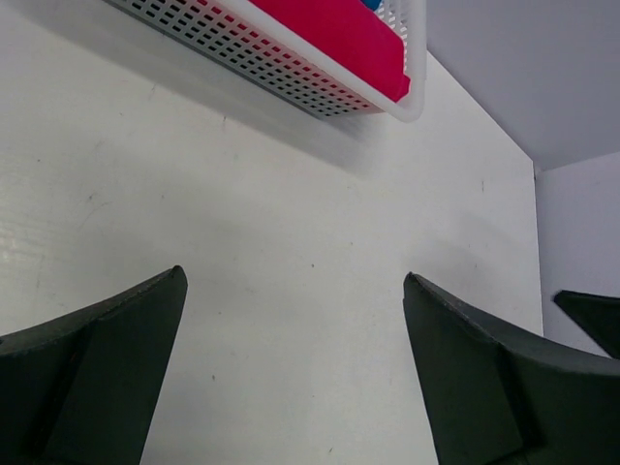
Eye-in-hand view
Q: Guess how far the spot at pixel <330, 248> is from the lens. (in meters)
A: 0.407
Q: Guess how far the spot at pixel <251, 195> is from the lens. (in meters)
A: 0.353
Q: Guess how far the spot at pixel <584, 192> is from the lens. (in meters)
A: 0.838
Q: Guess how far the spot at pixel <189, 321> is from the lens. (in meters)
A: 0.298
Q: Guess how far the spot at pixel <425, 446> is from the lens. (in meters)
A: 0.460
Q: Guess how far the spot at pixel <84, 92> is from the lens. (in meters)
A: 0.274
